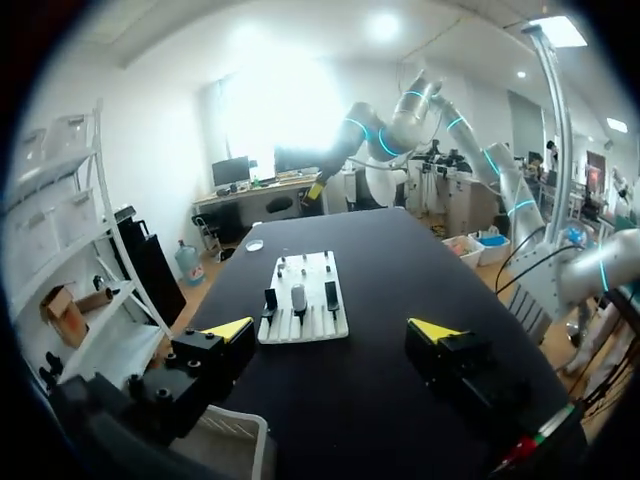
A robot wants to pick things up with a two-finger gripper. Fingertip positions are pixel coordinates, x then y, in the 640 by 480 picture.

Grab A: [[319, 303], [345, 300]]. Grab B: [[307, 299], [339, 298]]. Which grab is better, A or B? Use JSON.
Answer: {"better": "A", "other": "blocked"}

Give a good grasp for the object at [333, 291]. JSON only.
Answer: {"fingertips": [[322, 307], [343, 304]]}

